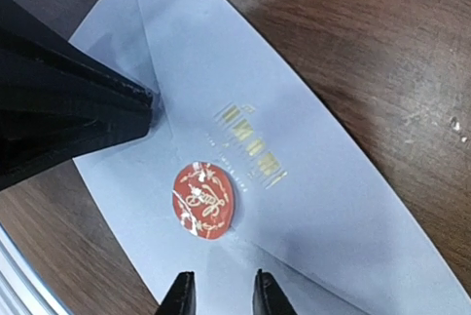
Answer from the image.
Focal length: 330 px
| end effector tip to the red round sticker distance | 4 cm |
